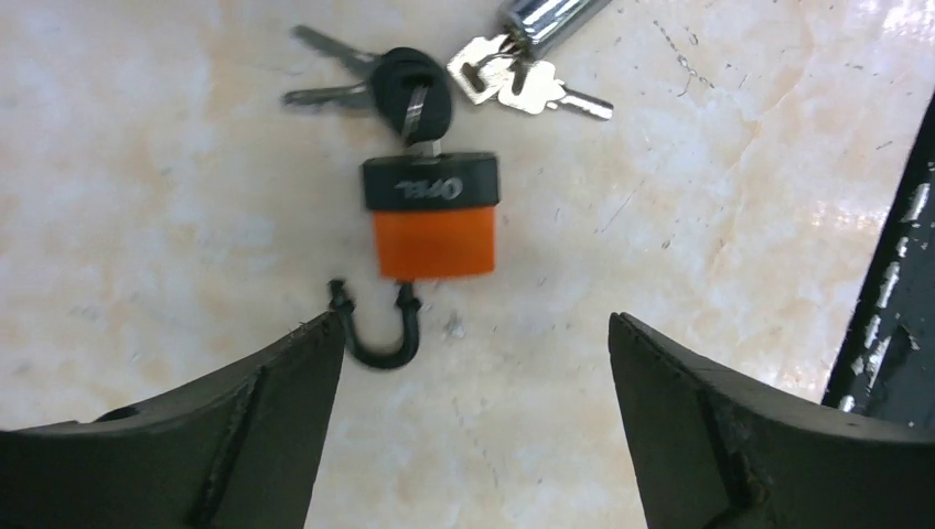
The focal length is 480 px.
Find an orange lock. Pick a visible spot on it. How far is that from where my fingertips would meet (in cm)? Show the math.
Where the fingertips would meet: pixel (475, 326), depth: about 14.9 cm
Orange lock: pixel (430, 195), depth: about 15.3 cm
Forward = object depth - fingertip depth = 15.3 - 14.9 = 0.4 cm
Right of the fingertips: about -1.4 cm
Down from the fingertips: about -4.1 cm
Total distance = sqrt(forward^2 + right^2 + down^2) = sqrt(0.4^2 + (-1.4)^2 + (-4.1)^2) = 4.4 cm
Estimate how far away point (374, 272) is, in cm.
18.5
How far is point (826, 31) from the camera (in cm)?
16.7
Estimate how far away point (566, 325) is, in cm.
19.4
